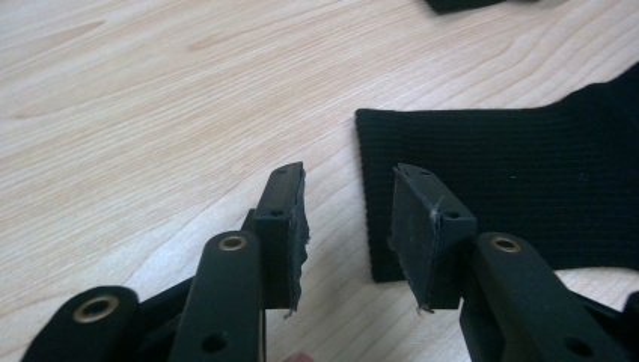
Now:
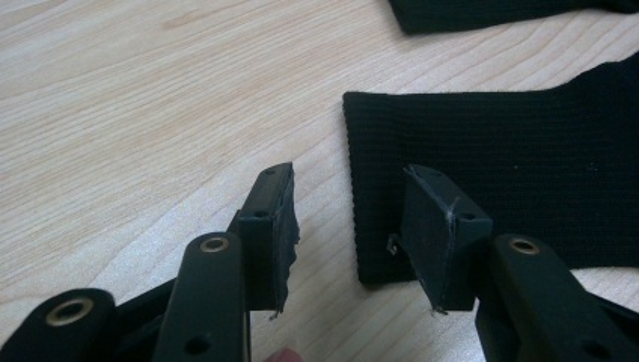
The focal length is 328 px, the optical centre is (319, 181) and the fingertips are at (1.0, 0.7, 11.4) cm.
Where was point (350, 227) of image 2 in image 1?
[364, 231]
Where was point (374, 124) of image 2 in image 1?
[383, 138]
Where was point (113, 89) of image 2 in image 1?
[144, 106]
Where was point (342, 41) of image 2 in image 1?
[353, 62]
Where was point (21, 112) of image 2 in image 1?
[60, 126]
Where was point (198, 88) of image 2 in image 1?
[221, 104]
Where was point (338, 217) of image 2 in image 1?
[352, 222]
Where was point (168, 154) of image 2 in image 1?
[195, 164]
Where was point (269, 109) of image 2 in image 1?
[287, 124]
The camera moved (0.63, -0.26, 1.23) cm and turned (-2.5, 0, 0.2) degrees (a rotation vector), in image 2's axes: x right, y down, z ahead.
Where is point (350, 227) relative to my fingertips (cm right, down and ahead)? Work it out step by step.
Match in image 1: (364, 231)
Lens distortion: small
Corrected for the turn = (364, 231) rotated by (2.5, 0, -0.2) degrees = (364, 216)
Parallax in x = 364 - 350 = 14 px
Pixels from centre = 364 - 319 = 45 px
Depth = (focal length * move right - pixels from centre * move ahead) / parallax = (328 * 0.63 - 45 * 1.23) / 14 = (206.64 - 55.35) / 14 = 151.29 / 14 = 10.8 cm
Right of the camera = (x - centre x) * depth / focal length = (350 - 319) * 10.8 / 328 = 1.0 cm
Down from the camera = (y - centre y) * depth / focal length = (227 - 181) * 10.8 / 328 = 1.5 cm
From the fingertips = (right, down, depth) - fingertips = (1.0, 1.5, 10.8) - (1.0, 0.7, 11.4) = (0.0, 0.8, -0.6) cm
Between the fingers? yes
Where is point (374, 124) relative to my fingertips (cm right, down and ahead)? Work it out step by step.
Match in image 1: (383, 138)
Lens distortion: small
Corrected for the turn = (383, 138) rotated by (2.5, 0, -0.2) degrees = (383, 123)
Parallax in x = 383 - 374 = 9 px, too small to triangulate
Estimated depth: about 13.1 cm
Right of the camera = (x - centre x) * depth / focal length = (374 - 319) * 13.1 / 328 = 2.2 cm
Down from the camera = (y - centre y) * depth / focal length = (124 - 181) * 13.1 / 328 = -2.3 cm
From the fingertips = (right, down, depth) - fingertips = (2.2, -2.3, 13.1) - (1.0, 0.7, 11.4) = (1.2, -3.0, 1.7) cm
Between the fingers? no
